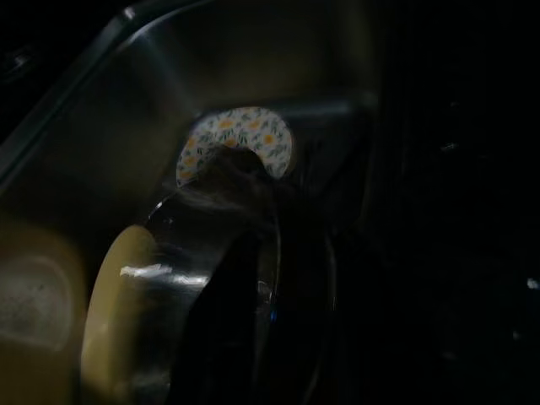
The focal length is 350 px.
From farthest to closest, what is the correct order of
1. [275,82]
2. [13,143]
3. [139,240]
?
[275,82] > [13,143] > [139,240]

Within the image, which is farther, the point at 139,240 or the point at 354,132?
the point at 354,132

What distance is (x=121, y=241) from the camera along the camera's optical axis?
247 mm

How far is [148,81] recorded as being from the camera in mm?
438

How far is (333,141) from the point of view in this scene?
1.332ft

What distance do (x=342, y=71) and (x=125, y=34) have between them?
0.876 feet

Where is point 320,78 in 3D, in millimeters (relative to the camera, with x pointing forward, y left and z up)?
(408, -57, 146)

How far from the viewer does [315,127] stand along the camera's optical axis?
16.74 inches

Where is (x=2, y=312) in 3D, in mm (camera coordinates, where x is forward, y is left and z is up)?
(306, 242, -101)

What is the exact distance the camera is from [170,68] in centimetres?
43.8

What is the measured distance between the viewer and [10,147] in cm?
32.9

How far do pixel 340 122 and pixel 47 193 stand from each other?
33.1 cm

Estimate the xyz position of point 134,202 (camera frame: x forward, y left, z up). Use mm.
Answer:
(440, 177, -3)

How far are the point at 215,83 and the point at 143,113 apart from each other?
101mm

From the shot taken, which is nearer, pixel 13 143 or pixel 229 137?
pixel 13 143

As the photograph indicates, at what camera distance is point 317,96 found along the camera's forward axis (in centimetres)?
42.6

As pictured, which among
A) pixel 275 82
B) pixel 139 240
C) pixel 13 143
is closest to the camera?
pixel 139 240

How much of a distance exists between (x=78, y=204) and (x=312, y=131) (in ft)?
0.925

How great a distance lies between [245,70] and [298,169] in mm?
143

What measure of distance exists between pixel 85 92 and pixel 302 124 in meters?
0.255

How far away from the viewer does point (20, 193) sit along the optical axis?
32.9cm

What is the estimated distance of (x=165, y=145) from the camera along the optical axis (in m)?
0.480

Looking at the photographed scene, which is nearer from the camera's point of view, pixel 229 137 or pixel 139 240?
pixel 139 240
